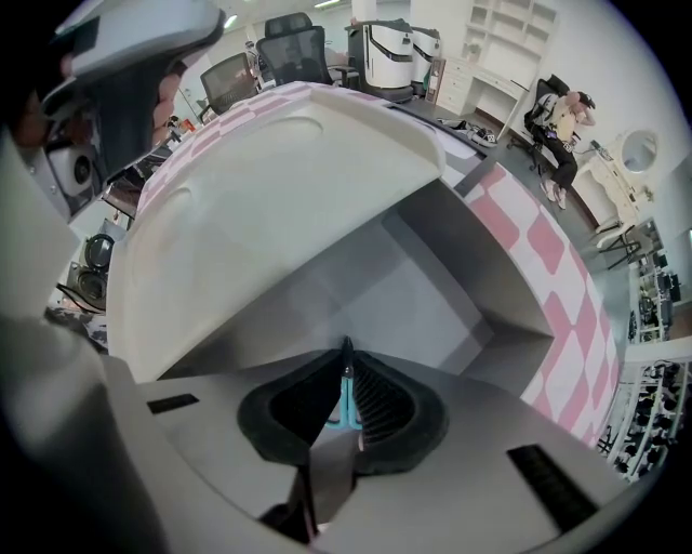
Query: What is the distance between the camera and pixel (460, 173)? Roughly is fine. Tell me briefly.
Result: 152 millimetres from the camera.
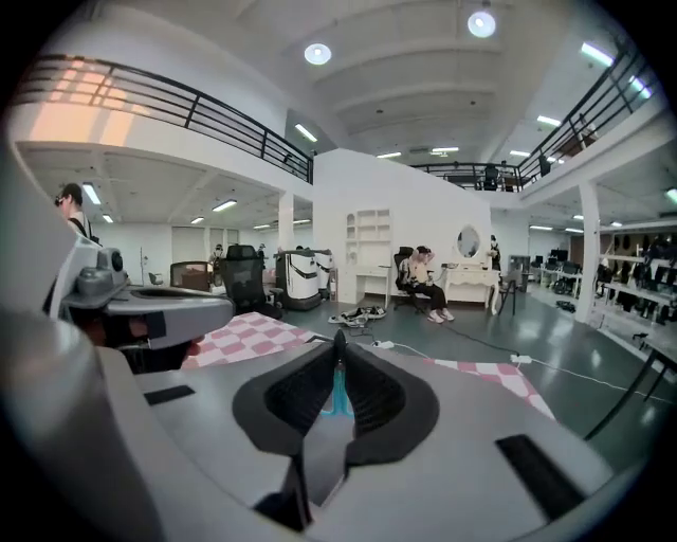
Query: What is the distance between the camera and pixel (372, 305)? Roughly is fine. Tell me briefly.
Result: 2963 millimetres from the camera.
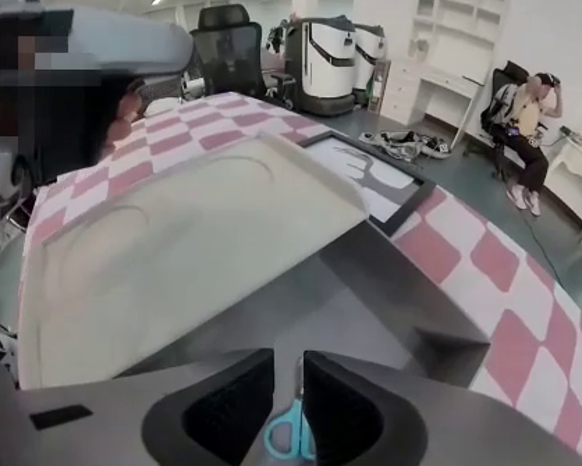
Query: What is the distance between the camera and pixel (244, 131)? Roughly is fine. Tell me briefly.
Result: 383 millimetres from the camera.
